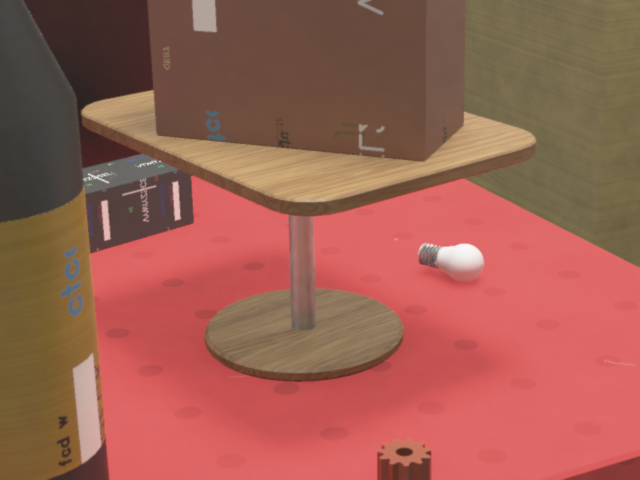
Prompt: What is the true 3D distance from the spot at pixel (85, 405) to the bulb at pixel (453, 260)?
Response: 32.2 cm.

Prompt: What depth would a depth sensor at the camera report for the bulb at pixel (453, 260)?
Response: 82.3 cm.

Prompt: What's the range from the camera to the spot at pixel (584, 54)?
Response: 244.5 cm.

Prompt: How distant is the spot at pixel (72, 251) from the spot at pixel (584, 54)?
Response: 202.0 cm.

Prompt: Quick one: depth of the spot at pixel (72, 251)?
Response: 53.5 cm.

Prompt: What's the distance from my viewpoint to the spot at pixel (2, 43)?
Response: 50.1 cm.

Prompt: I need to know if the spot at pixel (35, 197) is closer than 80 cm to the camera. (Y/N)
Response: Y.

